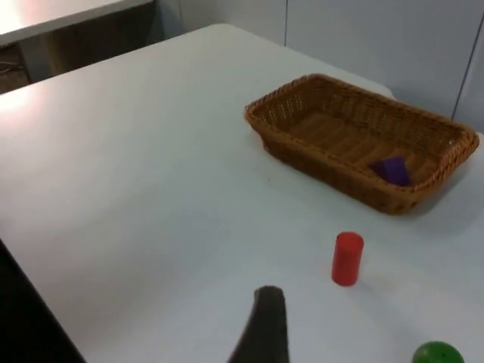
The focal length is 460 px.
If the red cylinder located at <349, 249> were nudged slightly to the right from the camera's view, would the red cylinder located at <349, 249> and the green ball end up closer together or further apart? closer together
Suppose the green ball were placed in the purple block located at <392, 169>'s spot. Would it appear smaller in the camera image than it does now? yes
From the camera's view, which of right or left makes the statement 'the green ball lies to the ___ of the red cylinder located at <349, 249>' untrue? left
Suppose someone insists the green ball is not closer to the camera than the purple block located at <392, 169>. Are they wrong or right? wrong
